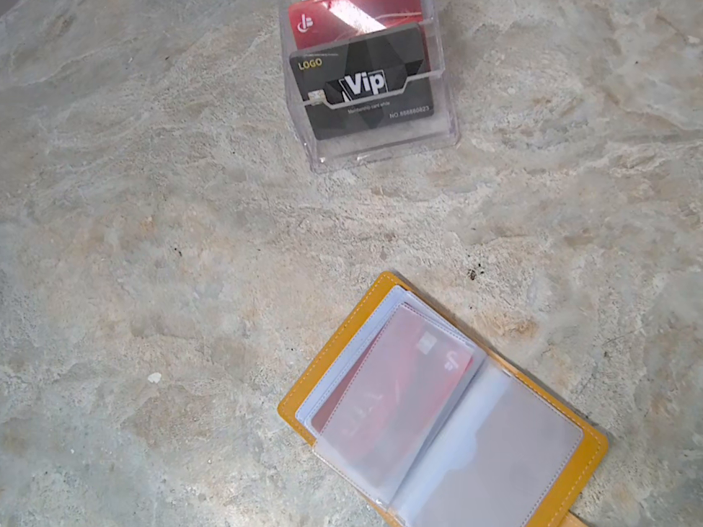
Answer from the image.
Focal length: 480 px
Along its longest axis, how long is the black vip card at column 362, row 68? Probably 3.3 inches.
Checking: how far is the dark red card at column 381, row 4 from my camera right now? About 12.2 inches from the camera.
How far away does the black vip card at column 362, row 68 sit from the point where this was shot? I'd say 12.4 inches.
